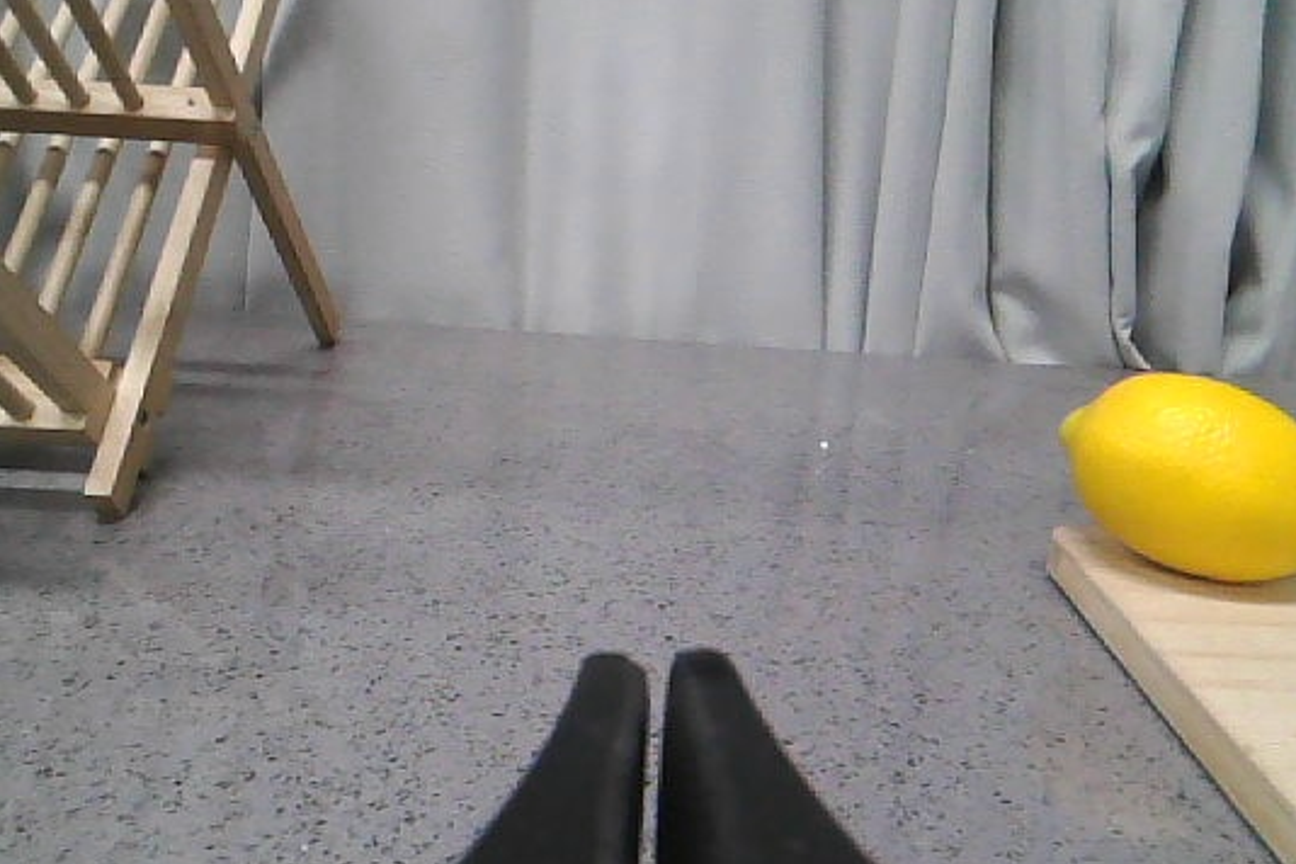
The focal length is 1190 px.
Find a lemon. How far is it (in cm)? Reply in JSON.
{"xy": [1209, 479], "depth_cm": 37.6}
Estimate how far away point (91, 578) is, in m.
0.398
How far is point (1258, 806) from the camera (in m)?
0.298
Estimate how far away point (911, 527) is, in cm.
48.3
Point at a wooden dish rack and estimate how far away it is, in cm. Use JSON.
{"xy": [59, 156], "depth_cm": 54.3}
